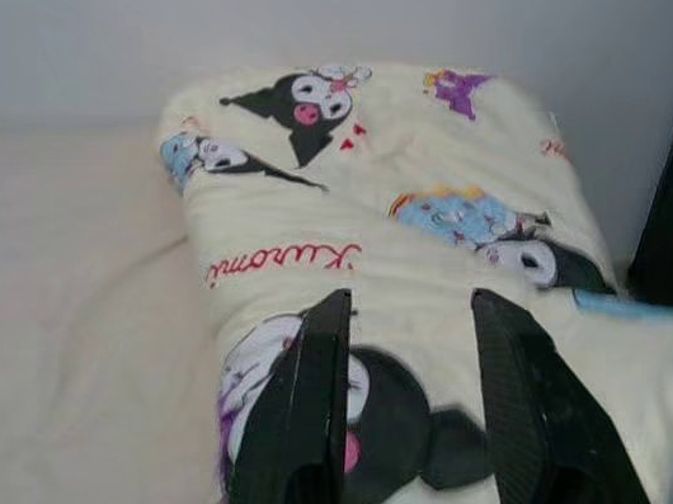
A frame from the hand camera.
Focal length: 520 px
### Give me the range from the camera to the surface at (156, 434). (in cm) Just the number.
48.1

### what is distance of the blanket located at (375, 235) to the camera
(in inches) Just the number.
19.9

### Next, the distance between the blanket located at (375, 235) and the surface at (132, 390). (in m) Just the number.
0.283

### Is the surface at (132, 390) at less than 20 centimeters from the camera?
no

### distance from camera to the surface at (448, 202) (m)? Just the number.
0.635

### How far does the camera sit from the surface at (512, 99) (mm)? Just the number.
790

